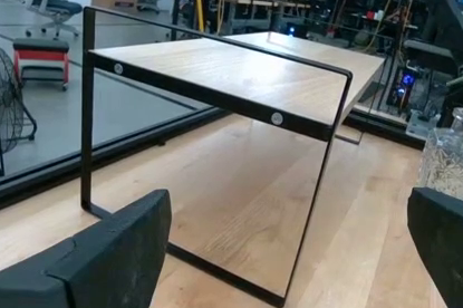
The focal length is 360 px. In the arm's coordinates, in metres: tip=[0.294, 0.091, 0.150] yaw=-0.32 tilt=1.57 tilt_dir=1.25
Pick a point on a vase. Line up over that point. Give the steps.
Vase: pixel (459, 160)
Spot straight below the gripper: below the picture
Offset right in the picture ≈ 0.224 m
Offset up in the picture ≈ 0.250 m
Picture right, in the arm's axes = (cos(yaw), sin(yaw)) = (cos(-0.32), sin(-0.32)) = (0.949, -0.315)
Picture up, in the arm's axes = (-sin(yaw), cos(yaw)) = (0.315, 0.949)
Move = offset right * picture right + offset up * picture up = 0.224 * (0.949, -0.315) + 0.250 * (0.315, 0.949) = (0.291, 0.167) m
Goal = tip + move = (0.294, 0.091) + (0.291, 0.167) = (0.585, 0.258) m
Distance to move = sqrt(0.291^2 + 0.167^2) = 0.336 m
Lined up before the move (within 0.02 m)? 0.336 >= 0.02, so no
